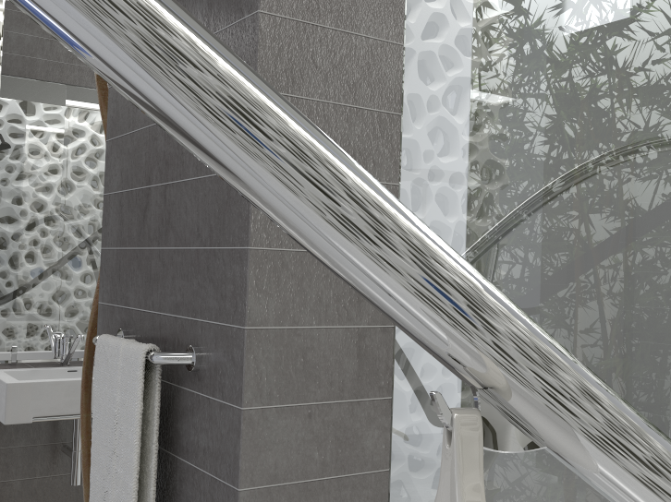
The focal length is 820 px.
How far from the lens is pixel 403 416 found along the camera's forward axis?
1548mm

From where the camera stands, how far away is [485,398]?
0.51m

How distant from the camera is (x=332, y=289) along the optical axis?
1459mm

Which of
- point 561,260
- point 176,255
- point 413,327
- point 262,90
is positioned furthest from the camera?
point 561,260

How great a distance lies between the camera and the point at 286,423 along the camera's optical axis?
141 cm

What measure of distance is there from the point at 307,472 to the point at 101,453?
503 mm

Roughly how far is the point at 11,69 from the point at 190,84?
11.0ft

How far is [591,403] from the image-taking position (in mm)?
511

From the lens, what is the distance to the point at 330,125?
4.78 ft

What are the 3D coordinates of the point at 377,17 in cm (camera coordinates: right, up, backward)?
(8, 43, -151)

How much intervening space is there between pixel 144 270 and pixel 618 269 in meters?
1.08

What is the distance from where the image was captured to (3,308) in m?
3.45

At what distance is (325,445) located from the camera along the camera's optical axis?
4.76 ft

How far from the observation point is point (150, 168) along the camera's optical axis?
1777 mm

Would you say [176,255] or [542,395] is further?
[176,255]

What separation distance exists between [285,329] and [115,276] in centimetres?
68

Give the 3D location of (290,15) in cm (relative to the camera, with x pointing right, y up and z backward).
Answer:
(-8, 41, -141)

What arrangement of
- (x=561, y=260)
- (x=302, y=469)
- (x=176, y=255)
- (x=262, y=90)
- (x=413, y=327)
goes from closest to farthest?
(x=262, y=90)
(x=413, y=327)
(x=302, y=469)
(x=176, y=255)
(x=561, y=260)

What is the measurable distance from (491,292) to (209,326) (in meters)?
1.05

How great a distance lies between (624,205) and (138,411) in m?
1.18

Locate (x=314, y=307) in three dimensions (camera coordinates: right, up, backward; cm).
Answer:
(-4, -10, -144)

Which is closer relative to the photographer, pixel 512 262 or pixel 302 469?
pixel 302 469

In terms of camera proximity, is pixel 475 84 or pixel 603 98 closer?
pixel 475 84
